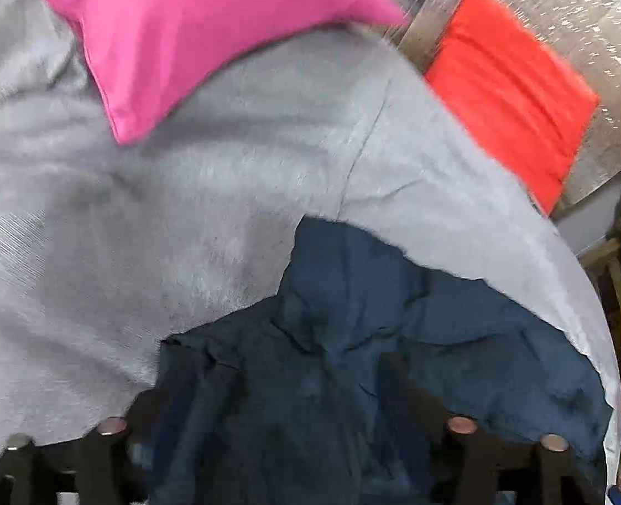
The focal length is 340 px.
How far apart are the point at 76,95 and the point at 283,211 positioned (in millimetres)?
227

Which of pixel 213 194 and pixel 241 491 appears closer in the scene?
pixel 241 491

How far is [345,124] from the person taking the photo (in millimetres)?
336

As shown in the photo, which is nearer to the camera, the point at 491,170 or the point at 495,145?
the point at 491,170

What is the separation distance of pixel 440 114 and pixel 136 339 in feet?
1.50

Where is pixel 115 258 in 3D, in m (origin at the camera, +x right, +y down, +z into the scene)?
(-0.117, 0.003, 0.181)

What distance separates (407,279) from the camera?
0.628ft

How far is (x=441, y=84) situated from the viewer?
1.740ft

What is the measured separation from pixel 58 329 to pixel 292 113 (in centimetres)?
28.0

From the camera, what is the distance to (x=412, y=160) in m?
0.37

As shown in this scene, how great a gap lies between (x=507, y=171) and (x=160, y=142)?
562 millimetres

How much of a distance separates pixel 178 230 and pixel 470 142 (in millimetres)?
458

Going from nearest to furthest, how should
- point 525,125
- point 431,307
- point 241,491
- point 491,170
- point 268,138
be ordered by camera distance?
point 241,491, point 431,307, point 268,138, point 491,170, point 525,125

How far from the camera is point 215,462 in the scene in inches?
4.75

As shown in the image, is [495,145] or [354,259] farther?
[495,145]

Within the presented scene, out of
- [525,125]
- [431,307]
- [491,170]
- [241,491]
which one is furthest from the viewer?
[525,125]

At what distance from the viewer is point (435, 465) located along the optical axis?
0.211ft

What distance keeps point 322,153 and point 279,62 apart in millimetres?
108

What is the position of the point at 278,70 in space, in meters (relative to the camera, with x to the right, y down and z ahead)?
(-0.029, -0.188, 0.314)

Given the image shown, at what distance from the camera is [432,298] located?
191 mm

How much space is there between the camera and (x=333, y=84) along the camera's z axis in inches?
13.02

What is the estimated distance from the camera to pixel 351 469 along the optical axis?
13.1cm

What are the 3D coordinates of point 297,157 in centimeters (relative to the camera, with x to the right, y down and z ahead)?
(-1.1, -8.6, 30.0)
